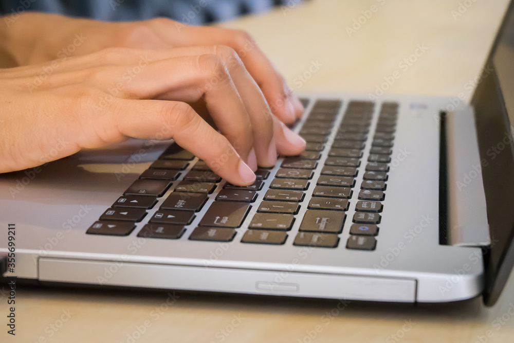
Q1. depth from camera for the black keyboard key at (225, 214)
(A) 16.9 inches (B) 11.8 inches
A1. B

Q2. depth from camera for the arrow key at (111, 228)
(A) 11.4 inches (B) 20.8 inches
A2. A

Q3. depth from camera for the laptop keyboard at (279, 194)
(A) 12.6 inches (B) 6.0 inches (C) 26.8 inches (D) 56.9 inches
A3. A

Q4. depth from camera for the spot at pixel (260, 225)
(A) 11.5 inches (B) 20.0 inches
A4. A

Q5. depth from camera for the laptop hinge at (465, 183)
(A) 6.6 inches (B) 13.2 inches (C) 26.2 inches
A5. B

